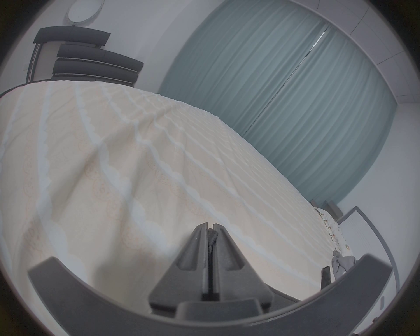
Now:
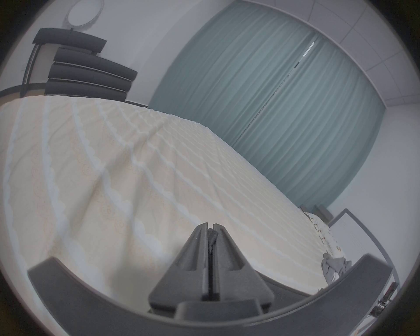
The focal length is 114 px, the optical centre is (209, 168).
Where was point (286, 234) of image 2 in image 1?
[300, 227]
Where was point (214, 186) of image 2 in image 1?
[228, 171]
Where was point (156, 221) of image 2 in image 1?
[160, 205]
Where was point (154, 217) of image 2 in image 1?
[158, 200]
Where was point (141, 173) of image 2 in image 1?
[145, 151]
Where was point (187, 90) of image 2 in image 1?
[195, 79]
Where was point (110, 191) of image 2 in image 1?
[107, 168]
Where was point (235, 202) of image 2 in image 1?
[250, 190]
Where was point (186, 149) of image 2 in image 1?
[196, 133]
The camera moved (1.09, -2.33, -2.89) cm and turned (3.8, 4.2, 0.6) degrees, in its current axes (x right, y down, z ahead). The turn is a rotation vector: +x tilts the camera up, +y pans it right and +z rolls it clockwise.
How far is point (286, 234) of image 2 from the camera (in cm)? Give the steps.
Match in image 1: (300, 227)
Lens distortion: too large to triangulate
Depth ≈ 34.6 cm
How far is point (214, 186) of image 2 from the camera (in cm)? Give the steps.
Match in image 1: (228, 171)
Lens distortion: small
Corrected for the turn = (228, 171) rotated by (-3.8, -4.2, -0.6) degrees = (220, 178)
Disparity in y = 178 - 186 = -8 px, too small to triangulate
Depth ≈ 30.9 cm
